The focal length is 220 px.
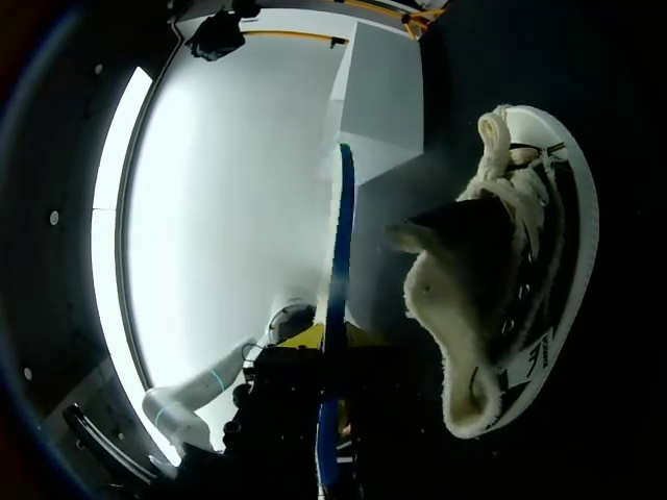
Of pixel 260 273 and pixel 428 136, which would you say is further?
pixel 260 273

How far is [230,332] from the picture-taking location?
1.450 m

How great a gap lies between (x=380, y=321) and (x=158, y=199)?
5.809 ft

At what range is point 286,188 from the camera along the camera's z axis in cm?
141.8

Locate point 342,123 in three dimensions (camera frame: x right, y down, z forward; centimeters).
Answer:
(1.1, -18.2, 28.9)

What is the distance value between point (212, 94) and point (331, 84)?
96.4 centimetres

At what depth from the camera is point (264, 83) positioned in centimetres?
128.5

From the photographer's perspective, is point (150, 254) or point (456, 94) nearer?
point (456, 94)

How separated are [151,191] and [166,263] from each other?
59.2 centimetres

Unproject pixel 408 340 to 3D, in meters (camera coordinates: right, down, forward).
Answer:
(0.111, 0.142, 0.303)

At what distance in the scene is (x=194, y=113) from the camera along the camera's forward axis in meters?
1.238

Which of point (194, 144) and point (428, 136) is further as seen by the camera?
point (194, 144)

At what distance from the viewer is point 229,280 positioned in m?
1.425

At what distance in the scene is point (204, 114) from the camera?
1.254m

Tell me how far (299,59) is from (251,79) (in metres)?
0.420

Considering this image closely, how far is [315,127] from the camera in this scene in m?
1.393

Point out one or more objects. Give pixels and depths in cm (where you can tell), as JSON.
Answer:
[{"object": "insole", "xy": [339, 240]}, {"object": "woolly shoe", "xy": [521, 271], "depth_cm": 6.9}]

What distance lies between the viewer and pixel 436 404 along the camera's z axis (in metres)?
0.196
